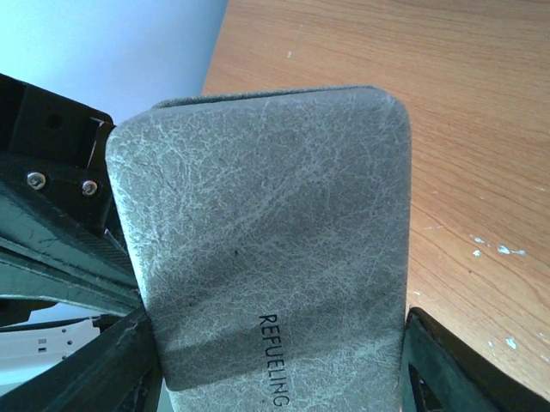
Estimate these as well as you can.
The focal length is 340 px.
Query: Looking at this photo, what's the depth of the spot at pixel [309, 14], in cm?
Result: 39.3cm.
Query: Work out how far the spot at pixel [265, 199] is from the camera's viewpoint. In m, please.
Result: 0.074m.
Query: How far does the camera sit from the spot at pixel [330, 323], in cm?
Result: 8.4cm.
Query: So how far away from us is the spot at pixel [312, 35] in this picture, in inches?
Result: 15.2in.
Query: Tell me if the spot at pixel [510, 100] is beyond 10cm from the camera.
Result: Yes.
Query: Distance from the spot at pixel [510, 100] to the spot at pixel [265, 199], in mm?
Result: 232mm.
